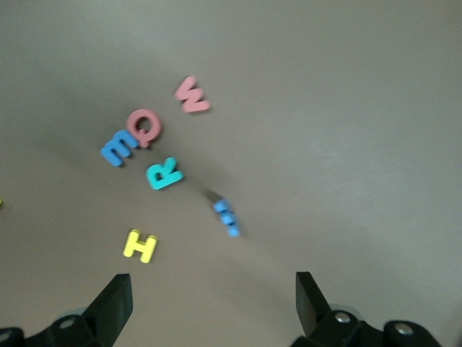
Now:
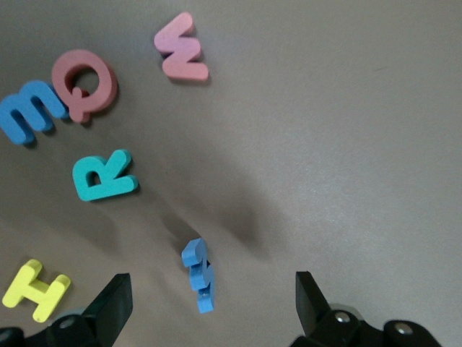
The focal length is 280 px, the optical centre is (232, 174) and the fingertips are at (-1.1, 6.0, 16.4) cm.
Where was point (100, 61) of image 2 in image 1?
[151, 112]
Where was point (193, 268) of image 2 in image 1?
[222, 212]
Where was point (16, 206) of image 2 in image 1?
[120, 200]
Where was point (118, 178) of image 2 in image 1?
[172, 173]
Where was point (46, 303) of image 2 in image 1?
[147, 251]
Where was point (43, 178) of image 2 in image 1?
[131, 182]
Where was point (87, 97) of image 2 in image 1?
[147, 133]
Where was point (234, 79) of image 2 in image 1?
[223, 105]
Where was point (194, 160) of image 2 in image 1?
[211, 155]
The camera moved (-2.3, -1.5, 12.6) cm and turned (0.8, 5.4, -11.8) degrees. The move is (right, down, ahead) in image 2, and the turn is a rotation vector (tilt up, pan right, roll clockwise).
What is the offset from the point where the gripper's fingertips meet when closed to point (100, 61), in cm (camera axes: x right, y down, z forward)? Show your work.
Same point in image 1: (151, 112)
Lens distortion: small
Corrected for the turn = (151, 112) rotated by (-0.8, -5.4, 11.8) degrees = (137, 96)
Shift in x = 137 - 100 = 37 px
Pixels from centre = 137 - 232 = -95 px
Depth = (focal length * move right - pixels from centre * move ahead) / shift = (280 * (-2.3) - (-95) * 12.6) / 37 = (-644 - (-1197)) / 37 = 553 / 37 = 14.9 cm
Right of the camera = (x - centre x) * depth / focal length = (100 - 232) * 14.9 / 280 = -7.0 cm
Down from the camera = (y - centre y) * depth / focal length = (61 - 174) * 14.9 / 280 = -6.0 cm
Offset = (right, down, depth) - fingertips = (-7.0, -6.0, 14.9) - (-1.1, 6.0, 16.4) = (-5.9, -12.0, -1.5) cm
Is that point where the fingertips would close? no
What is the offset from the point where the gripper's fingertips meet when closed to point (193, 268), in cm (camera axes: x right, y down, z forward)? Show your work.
Same point in image 1: (222, 212)
Lens distortion: small
Corrected for the turn = (222, 212) rotated by (-0.8, -5.4, 11.8) degrees = (187, 211)
Shift in y = 211 - 268 = -57 px
Pixels from centre = 211 - 174 = 37 px
Depth = (focal length * move down - pixels from centre * move ahead) / shift = (280 * (-1.5) - 37 * 12.6) / (-57) = (-420 - 466.2) / (-57) = -886.2 / (-57) = 15.5 cm
Right of the camera = (x - centre x) * depth / focal length = (193 - 232) * 15.5 / 280 = -2.2 cm
Down from the camera = (y - centre y) * depth / focal length = (268 - 174) * 15.5 / 280 = 5.2 cm
Offset = (right, down, depth) - fingertips = (-2.2, 5.2, 15.5) - (-1.1, 6.0, 16.4) = (-1.1, -0.8, -0.9) cm
Is that point where the fingertips would close? yes
